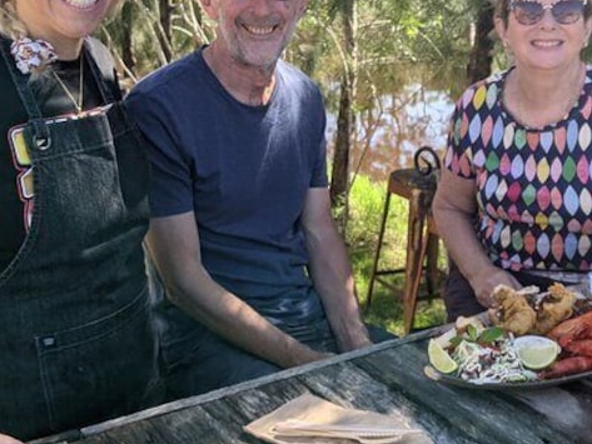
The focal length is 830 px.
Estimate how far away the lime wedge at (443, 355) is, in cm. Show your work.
Endpoints: (429, 341), (456, 370)
Physical size ≈ 7.4 cm
Size in pixels = sqrt((456 - 429)^2 + (370 - 341)^2) = 40 px
Distance from the camera = focal length * physical size / size in pixels = 830 * 7.4 / 40 = 153.6 cm
